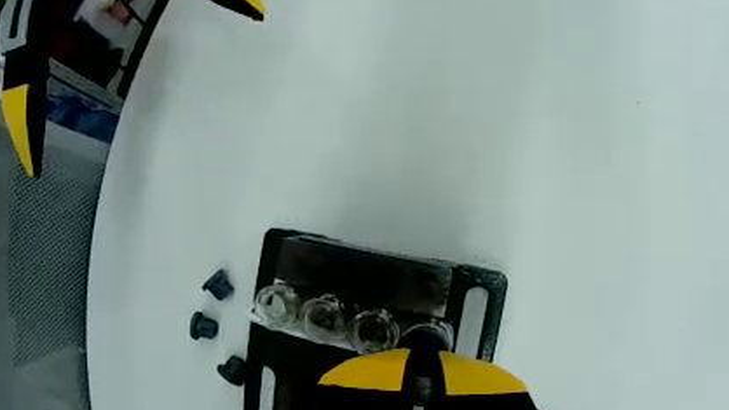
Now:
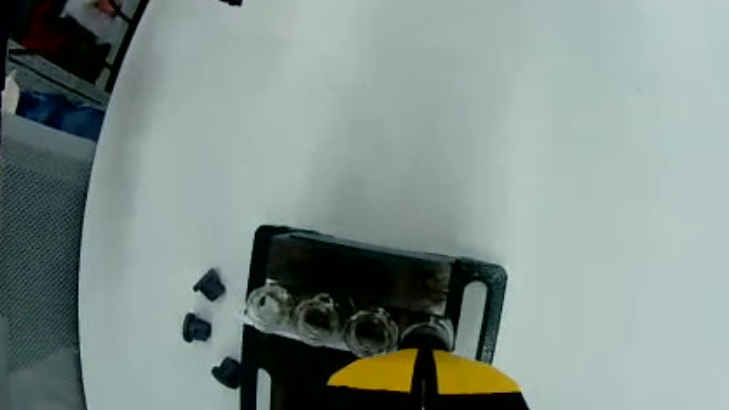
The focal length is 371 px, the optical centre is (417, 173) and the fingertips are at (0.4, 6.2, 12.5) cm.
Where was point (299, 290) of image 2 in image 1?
[305, 290]
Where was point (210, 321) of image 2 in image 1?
[218, 319]
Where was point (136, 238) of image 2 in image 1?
[147, 238]
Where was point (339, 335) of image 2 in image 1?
[342, 335]
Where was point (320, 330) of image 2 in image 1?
[324, 329]
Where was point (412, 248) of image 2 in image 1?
[415, 253]
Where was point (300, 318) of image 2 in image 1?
[306, 317]
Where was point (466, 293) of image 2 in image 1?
[467, 298]
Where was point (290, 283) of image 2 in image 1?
[297, 283]
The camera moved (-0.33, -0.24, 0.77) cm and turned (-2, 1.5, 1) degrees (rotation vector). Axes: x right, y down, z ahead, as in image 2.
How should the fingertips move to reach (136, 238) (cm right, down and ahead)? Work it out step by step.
Match in image 1: (147, 238)
Lens distortion: too large to triangulate
Estimated depth ≈ 20.2 cm
Right of the camera ≈ -19.6 cm
Down from the camera ≈ 4.5 cm
Offset = (right, down, depth) - fingertips = (-19.6, 4.5, 20.2) - (0.4, 6.2, 12.5) = (-20.0, -1.7, 7.7) cm
Between the fingers? no
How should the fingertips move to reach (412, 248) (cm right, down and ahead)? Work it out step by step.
Match in image 1: (415, 253)
Lens distortion: small
Without the rotation = (415, 253) rotated by (2, -1.5, -1) degrees = (407, 240)
Parallax in y = 240 - 248 = -8 px, too small to triangulate
Estimated depth ≈ 18.9 cm
Right of the camera = (x - centre x) · depth / focal length = (412 - 417) · 18.9 / 371 = -0.3 cm
Down from the camera = (y - centre y) · depth / focal length = (248 - 173) · 18.9 / 371 = 3.8 cm
Offset = (right, down, depth) - fingertips = (-0.3, 3.8, 18.9) - (0.4, 6.2, 12.5) = (-0.7, -2.4, 6.4) cm
Between the fingers? no
